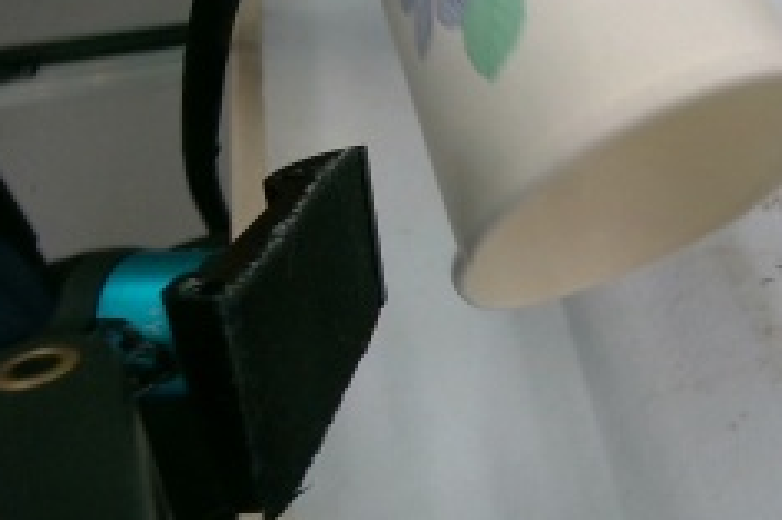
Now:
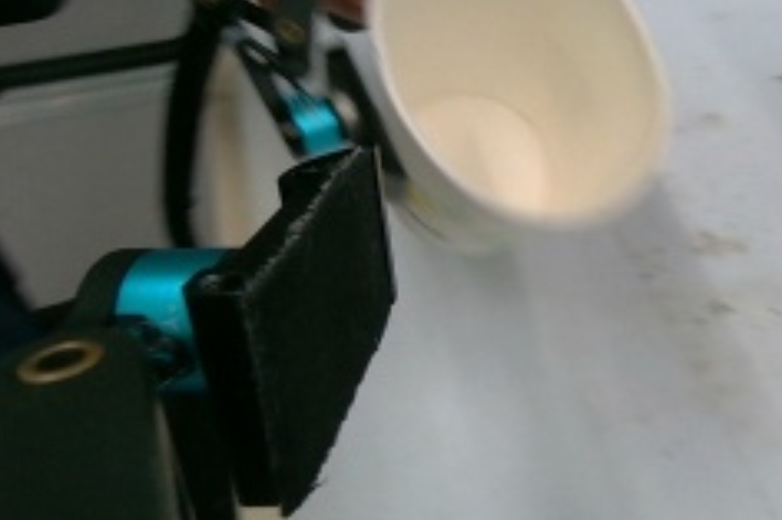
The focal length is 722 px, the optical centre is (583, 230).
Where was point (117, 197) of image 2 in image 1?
[147, 174]
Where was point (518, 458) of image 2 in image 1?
[557, 423]
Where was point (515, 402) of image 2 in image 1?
[555, 361]
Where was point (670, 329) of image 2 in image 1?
[733, 287]
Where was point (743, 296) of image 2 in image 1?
out of view
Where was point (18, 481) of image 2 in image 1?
on the gripper
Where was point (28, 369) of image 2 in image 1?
on the gripper
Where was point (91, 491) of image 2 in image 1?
on the gripper
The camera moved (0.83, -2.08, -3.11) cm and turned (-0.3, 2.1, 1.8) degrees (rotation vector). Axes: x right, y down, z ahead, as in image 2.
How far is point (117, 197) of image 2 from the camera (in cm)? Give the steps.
In image 1: (147, 174)
Lens distortion: small
Without the rotation = (147, 174) rotated by (0.3, -2.1, -1.8) degrees = (108, 183)
Disparity in y = 183 − 197 = -14 px
Pixels from centre = 183 − 230 = -47 px
Depth = (focal length × move down − pixels from centre × move ahead) / disparity = (722 × (-2.08) − (-47) × (-3.11)) / (-14) = (-1501.76 − 146.17) / (-14) = -1647.93 / (-14) = 117.7 cm
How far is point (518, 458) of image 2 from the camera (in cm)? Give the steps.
In image 1: (557, 423)
Lens distortion: small
Without the rotation = (557, 423) rotated by (0.3, -2.1, -1.8) degrees = (537, 420)
Disparity in y = 420 − 458 = -38 px
Pixels from centre = 420 − 230 = 190 px
Depth = (focal length × move down − pixels from centre × move ahead) / disparity = (722 × (-2.08) − 190 × (-3.11)) / (-38) = (-1501.76 − (-590.9)) / (-38) = -910.86 / (-38) = 24.0 cm
